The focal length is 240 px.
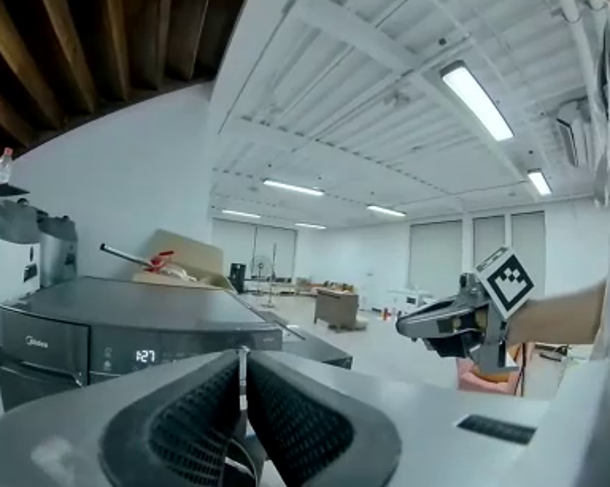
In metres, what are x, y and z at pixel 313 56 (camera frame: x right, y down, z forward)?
(0.146, -1.443, 1.613)

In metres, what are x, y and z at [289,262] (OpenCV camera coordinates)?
(-0.363, 0.476, 6.002)

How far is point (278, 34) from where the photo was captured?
1370mm

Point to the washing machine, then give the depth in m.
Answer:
[124, 340], 0.315 m

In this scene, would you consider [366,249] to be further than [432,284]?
Yes

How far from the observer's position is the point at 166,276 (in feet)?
3.361

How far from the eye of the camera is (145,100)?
1.372 meters

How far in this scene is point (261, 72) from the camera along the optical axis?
5.793 ft

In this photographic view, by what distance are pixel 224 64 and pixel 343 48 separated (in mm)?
891

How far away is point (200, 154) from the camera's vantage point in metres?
1.745

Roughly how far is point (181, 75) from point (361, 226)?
5.421m

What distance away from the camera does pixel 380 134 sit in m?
2.751

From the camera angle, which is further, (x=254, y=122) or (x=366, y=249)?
(x=366, y=249)

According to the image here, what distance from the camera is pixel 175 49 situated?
117.7cm

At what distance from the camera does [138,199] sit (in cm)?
143.5

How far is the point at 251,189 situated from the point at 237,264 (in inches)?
79.03

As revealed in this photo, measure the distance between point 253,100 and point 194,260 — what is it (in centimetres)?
170.1

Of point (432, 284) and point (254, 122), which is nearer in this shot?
point (254, 122)
